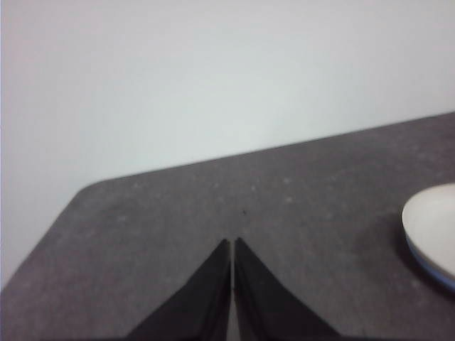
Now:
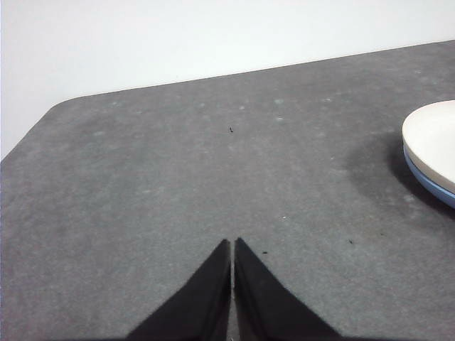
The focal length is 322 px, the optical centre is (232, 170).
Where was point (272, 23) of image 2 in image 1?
[277, 109]
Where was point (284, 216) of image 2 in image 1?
hidden
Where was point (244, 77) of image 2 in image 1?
[254, 156]
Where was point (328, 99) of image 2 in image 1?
[333, 178]
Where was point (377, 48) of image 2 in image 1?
[375, 124]
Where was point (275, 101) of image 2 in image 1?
[284, 180]
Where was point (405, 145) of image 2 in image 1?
[406, 232]
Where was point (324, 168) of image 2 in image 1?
[334, 251]
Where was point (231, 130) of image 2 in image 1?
[244, 212]
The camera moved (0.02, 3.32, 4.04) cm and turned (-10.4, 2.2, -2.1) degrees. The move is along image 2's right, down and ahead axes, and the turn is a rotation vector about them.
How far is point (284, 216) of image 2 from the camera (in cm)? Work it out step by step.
Match in image 1: hidden, so can't triangulate
Estimated depth ≈ 30.9 cm
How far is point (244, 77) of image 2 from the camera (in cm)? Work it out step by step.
Match in image 1: (254, 156)
Lens distortion: small
With the camera's turn undone = (254, 156) rotated by (10.4, -2.2, 2.1) degrees = (244, 97)
Disparity in y = 97 - 77 = 20 px
Pixels from centre = 97 - 170 = -73 px
Depth = (focal length × move down - pixels from centre × move ahead) / disparity = (322 × 3.32 - (-73) × 4.04) / 20 = (1069.04 - (-294.92)) / 20 = 1363.96 / 20 = 68.2 cm
